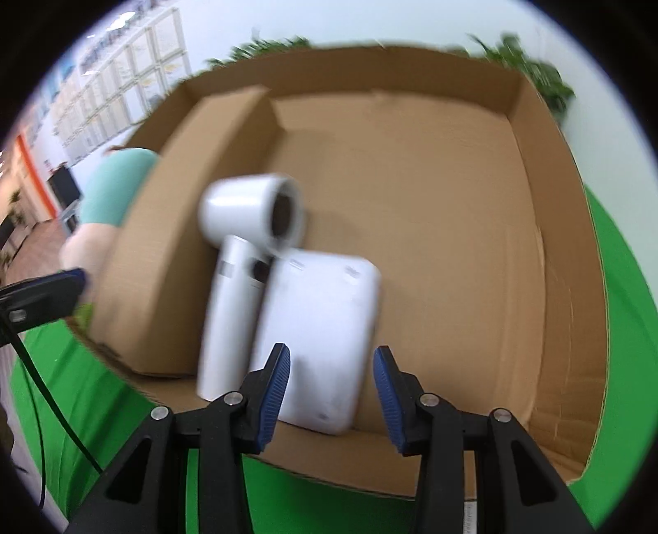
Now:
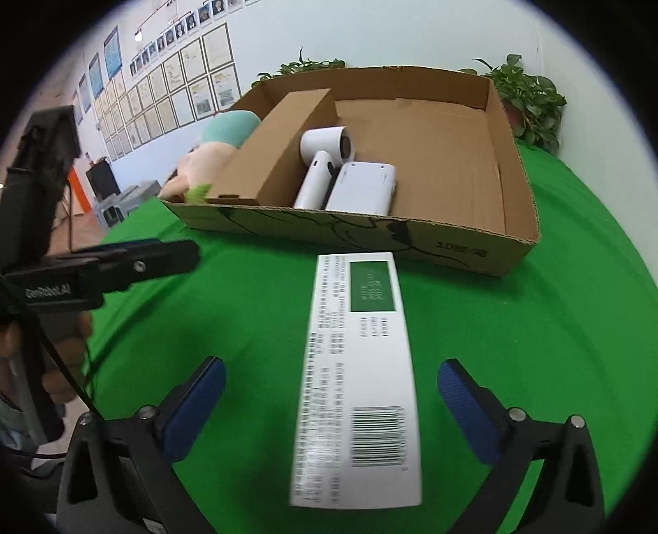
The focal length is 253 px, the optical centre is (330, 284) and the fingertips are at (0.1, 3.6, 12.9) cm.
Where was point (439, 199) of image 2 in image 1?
[448, 314]
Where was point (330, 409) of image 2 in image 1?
out of view
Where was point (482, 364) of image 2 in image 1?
out of view
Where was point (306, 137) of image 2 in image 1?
[211, 200]
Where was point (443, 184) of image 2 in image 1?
[457, 275]
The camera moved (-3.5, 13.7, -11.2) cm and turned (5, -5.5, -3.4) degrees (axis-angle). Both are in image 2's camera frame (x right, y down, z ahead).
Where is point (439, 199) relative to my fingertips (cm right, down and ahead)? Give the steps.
In image 1: (448, 314)
Lens distortion: too large to triangulate
Depth ≈ 25.8 cm
Right of the camera ≈ 12.4 cm
Down from the camera ≈ -9.7 cm
Offset = (right, down, depth) - fingertips = (12.4, -9.7, 25.8) - (0.1, 3.6, 12.9) = (12.3, -13.3, 12.9) cm
Would closing now pinch that exact spot? no
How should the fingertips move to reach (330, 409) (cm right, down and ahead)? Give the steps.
In image 1: out of view, so can't triangulate
Depth ≈ 13.2 cm
Right of the camera ≈ 0.0 cm
Down from the camera ≈ 7.2 cm
Offset = (right, down, depth) - fingertips = (0.0, 7.2, 13.2) - (0.1, 3.6, 12.9) = (-0.1, 3.6, 0.3) cm
Would closing now pinch that exact spot? no
